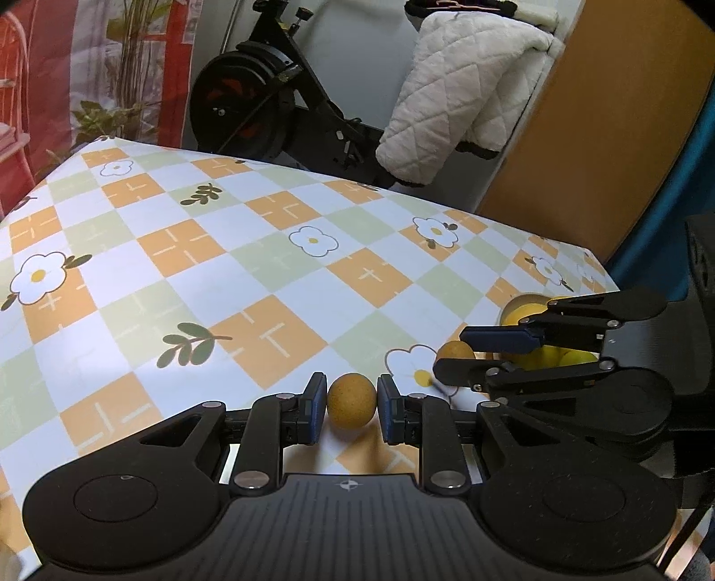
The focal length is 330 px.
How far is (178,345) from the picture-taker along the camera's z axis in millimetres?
182

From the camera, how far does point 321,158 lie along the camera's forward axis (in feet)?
3.364

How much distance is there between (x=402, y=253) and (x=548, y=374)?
203mm

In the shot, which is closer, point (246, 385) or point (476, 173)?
point (246, 385)

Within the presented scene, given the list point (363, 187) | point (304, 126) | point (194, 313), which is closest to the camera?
point (194, 313)

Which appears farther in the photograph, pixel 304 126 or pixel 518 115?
pixel 304 126

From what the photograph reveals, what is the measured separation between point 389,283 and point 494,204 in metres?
0.473

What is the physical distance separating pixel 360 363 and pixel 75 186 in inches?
13.15

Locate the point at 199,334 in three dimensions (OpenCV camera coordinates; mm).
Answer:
(-92, 20, 192)

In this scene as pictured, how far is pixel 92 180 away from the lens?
0.259 metres

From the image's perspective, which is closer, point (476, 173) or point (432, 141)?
point (432, 141)

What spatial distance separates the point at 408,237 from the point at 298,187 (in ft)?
0.433

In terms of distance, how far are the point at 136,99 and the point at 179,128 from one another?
20.8 cm

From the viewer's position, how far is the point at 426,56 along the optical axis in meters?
0.616

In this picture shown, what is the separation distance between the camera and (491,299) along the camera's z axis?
0.311m

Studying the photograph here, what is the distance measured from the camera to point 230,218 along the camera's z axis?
0.912 feet

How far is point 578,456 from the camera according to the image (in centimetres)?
5.8

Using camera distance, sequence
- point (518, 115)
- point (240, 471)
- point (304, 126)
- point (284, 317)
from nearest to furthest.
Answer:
point (240, 471)
point (284, 317)
point (518, 115)
point (304, 126)

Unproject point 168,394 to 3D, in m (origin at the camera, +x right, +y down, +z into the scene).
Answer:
(-0.099, 0.051, 0.160)

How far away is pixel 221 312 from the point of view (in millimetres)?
208

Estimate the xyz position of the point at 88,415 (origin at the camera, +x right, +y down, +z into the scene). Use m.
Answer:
(-0.141, 0.061, 0.132)

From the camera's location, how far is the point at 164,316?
0.192 meters

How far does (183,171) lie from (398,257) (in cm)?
24.7
